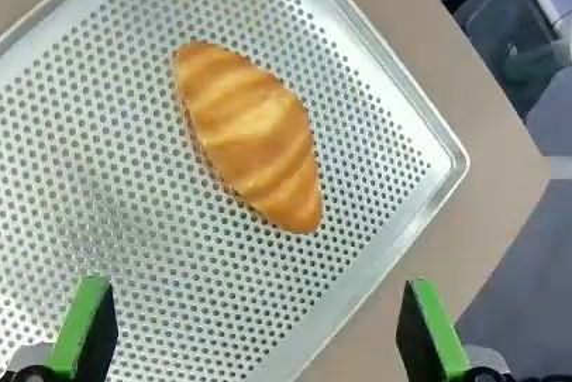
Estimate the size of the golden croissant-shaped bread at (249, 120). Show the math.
True span: about 13.5 cm
Edges: (211, 44), (305, 232)
Span in pixels = sqrt((305 - 211)^2 + (232 - 44)^2) = 210 px
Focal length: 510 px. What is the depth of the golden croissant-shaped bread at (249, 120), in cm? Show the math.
Distance from the camera = focal length * true span / span in pixels = 510 * 13.5 / 210 = 32.8 cm
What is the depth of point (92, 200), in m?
0.31
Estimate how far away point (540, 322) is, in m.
1.63
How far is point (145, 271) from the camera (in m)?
0.32
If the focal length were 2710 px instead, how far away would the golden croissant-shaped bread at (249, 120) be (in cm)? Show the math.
Distance from the camera = focal length * true span / span in pixels = 2710 * 13.5 / 210 = 174.2 cm
